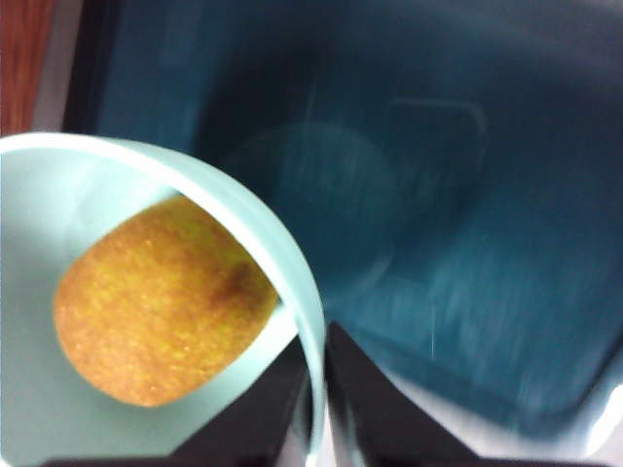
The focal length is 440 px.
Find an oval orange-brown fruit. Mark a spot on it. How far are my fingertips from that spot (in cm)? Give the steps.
Where the fingertips would meet: pixel (322, 337), depth ≈ 12.3 cm
Oval orange-brown fruit: pixel (165, 301), depth ≈ 11.1 cm
Forward = object depth − fingertip depth = 11.1 − 12.3 = -1.2 cm
Right of the fingertips ≈ -4.0 cm
Down from the fingertips ≈ -1.2 cm
Straight-line distance = √(forward² + right² + down²) = √((-1.2)² + (-4.0)² + (-1.2)²) = 4.3 cm
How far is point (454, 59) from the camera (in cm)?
16.6
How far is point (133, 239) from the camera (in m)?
0.114
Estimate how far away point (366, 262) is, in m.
0.192
